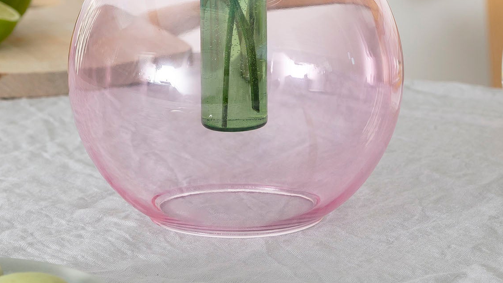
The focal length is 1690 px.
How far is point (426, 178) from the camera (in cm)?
93.1
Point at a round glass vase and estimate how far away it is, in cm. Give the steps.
Pixel: (236, 76)
Endpoints: (68, 74), (401, 76)
Size in the image = sqrt((401 - 68)^2 + (76 - 74)^2) = 333 px
Real size ≈ 16.3 cm
Depth = focal length * real size / size in the image = 1690 * 16.3 / 333 = 82.7 cm
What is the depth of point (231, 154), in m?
0.82
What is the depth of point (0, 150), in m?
0.98
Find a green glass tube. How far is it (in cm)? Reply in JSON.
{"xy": [233, 22], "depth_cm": 81.1}
